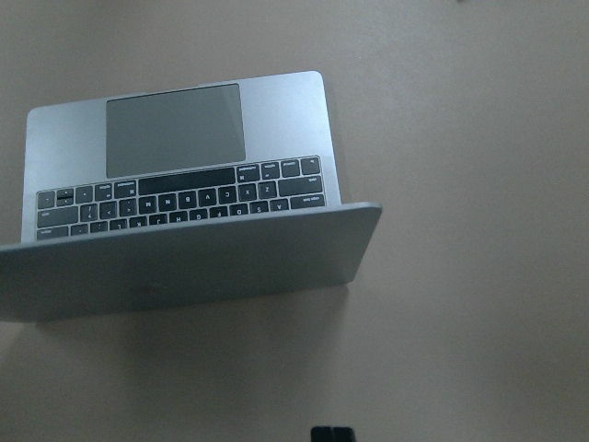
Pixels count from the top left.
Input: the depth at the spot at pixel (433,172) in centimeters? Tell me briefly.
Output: That's 40.4 cm.
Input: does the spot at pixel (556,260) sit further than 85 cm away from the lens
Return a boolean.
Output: False
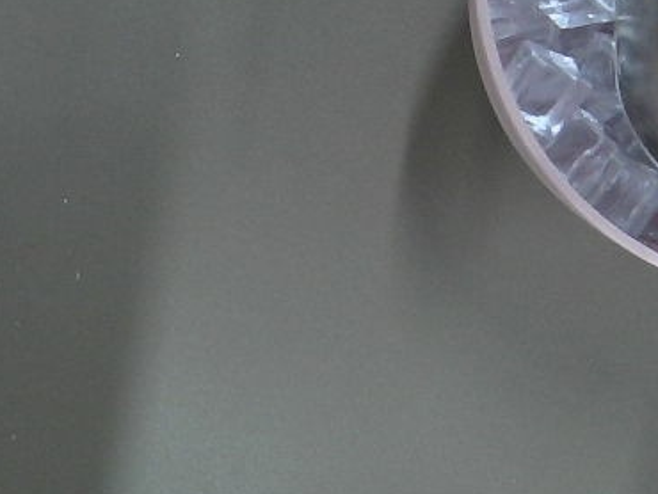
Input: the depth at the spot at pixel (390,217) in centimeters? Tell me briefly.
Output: That's 34.0 cm.
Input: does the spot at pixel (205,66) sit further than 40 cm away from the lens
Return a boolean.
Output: False
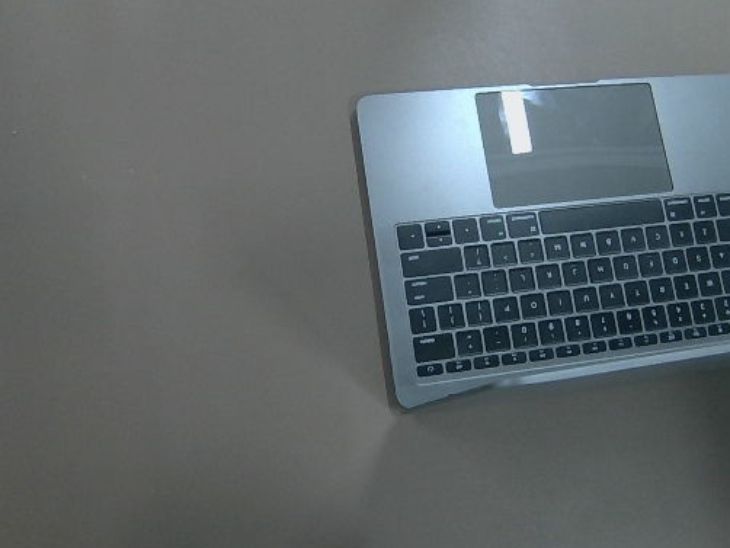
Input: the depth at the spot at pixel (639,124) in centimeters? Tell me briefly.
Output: That's 48.3 cm.
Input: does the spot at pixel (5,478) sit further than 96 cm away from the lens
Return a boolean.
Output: False
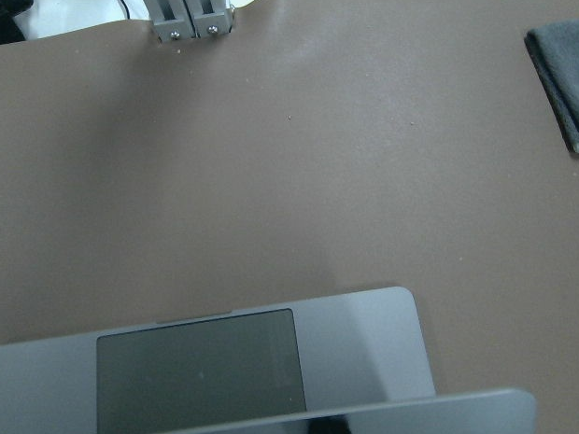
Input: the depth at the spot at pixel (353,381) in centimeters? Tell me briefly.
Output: That's 28.2 cm.
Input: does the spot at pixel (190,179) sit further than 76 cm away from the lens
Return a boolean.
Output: False
